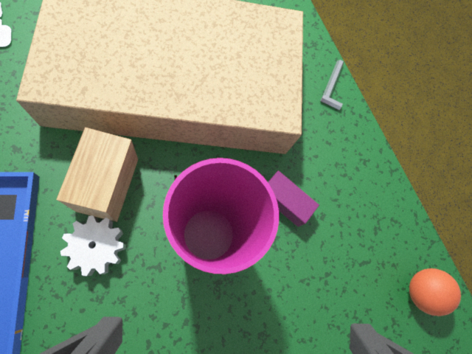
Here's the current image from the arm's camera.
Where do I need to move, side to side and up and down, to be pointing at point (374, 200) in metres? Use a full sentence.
To aim the arm at point (374, 200), jog it 0.134 m right and 0.008 m up.

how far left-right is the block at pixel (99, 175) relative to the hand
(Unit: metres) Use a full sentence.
With respect to the gripper tips, the lateral displacement of the block at pixel (99, 175) is 0.106 m left.

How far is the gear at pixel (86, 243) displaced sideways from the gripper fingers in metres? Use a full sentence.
Compared with the fingertips, the gear at pixel (86, 243) sits off to the side by 0.122 m left.

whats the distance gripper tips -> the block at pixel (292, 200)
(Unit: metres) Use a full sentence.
The gap from the gripper tips to the block at pixel (292, 200) is around 0.224 m.

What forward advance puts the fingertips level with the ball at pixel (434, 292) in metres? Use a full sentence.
The approach-axis offset between the TCP and the ball at pixel (434, 292) is 0.198 m.

